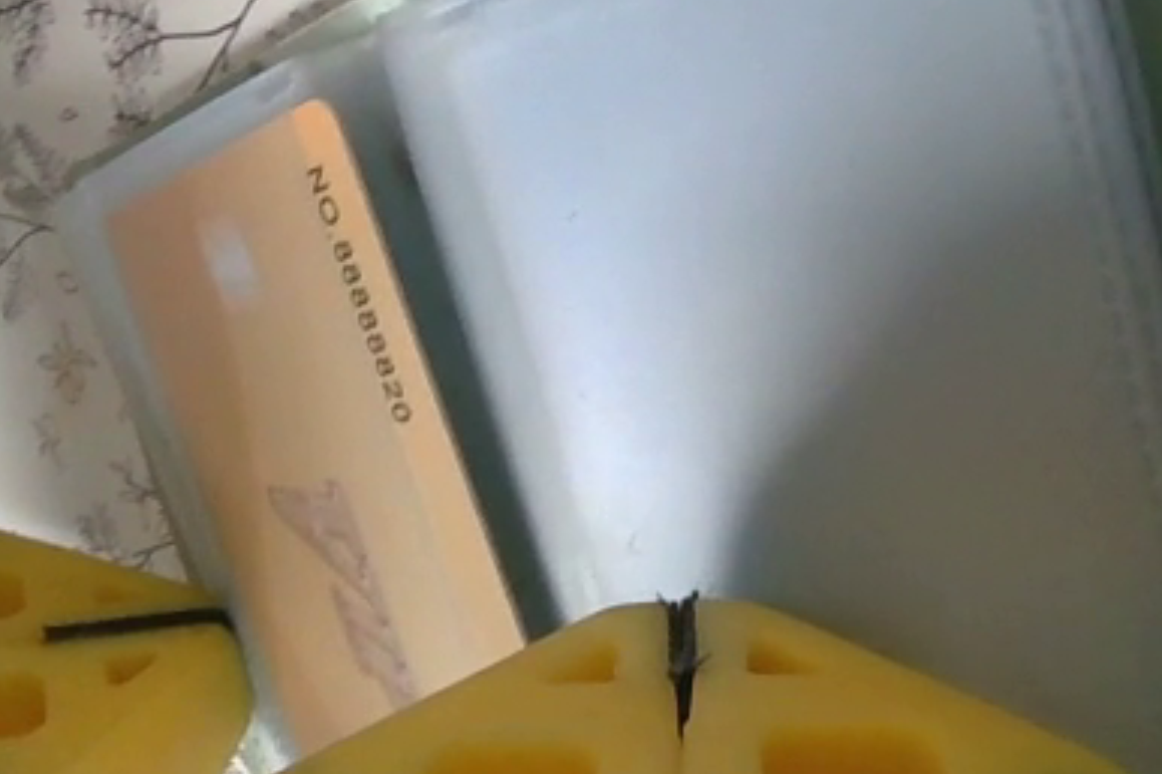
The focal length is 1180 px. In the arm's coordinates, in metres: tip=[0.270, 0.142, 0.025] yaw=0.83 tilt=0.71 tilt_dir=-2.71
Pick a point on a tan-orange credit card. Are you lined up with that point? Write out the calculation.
Tan-orange credit card: pixel (266, 293)
Where the gripper would land if it went straight down: (782, 589)
Gap right in the picture ≈ -0.051 m
Gap up in the picture ≈ 0.024 m
Picture right, in the arm's axes = (cos(yaw), sin(yaw)) = (cos(0.83), sin(0.83)) = (0.675, 0.738)
Picture up, in the arm's axes = (-sin(yaw), cos(yaw)) = (-0.738, 0.675)
Move = gap right × picture right + gap up × picture up = -0.051 × (0.675, 0.738) + 0.024 × (-0.738, 0.675) = (-0.052, -0.021) m
Goal = tip + move = (0.270, 0.142) + (-0.052, -0.021) = (0.218, 0.121) m
Length of the move = √((-0.052)² + (-0.021)²) = 0.056 m
Lined up (within 0.02 m)? 0.056 ≥ 0.02, so no
